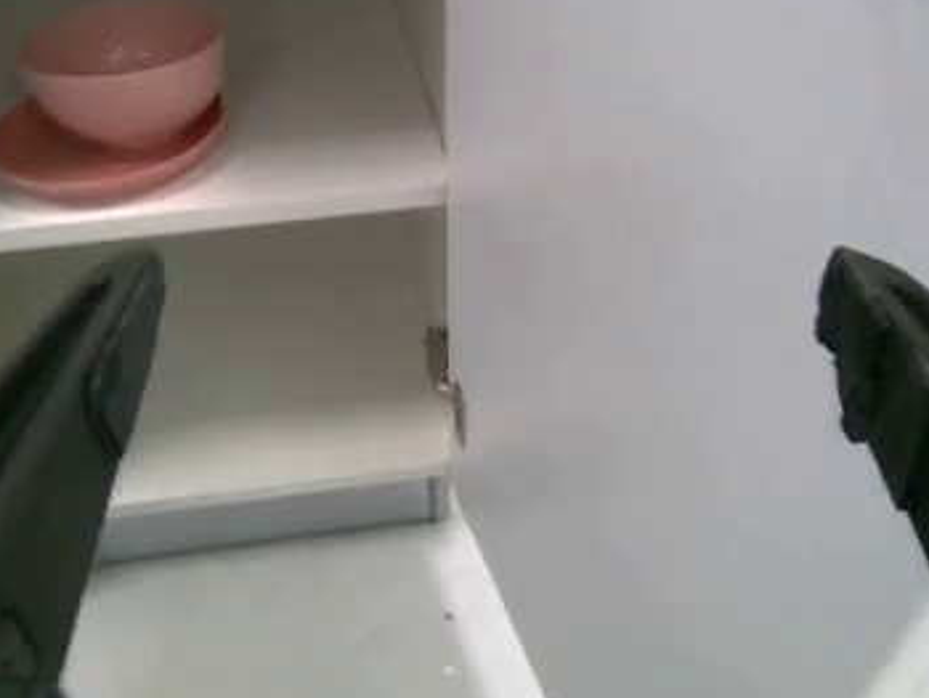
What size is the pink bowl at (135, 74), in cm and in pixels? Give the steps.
True span ≈ 12.2 cm
Edges: (27, 74), (221, 74)
Span in the image = 221 − 27 = 194 px
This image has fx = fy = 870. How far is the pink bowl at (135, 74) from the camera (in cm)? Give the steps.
Depth = focal length × true span ÷ span in the image = 870 × 12.2 ÷ 194 = 54.7 cm
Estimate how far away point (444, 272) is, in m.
0.676
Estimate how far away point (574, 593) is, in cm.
52.1
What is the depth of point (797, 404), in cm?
28.0
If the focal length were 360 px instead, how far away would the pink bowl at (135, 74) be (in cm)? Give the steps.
Depth = focal length × true span ÷ span in the image = 360 × 12.2 ÷ 194 = 22.6 cm
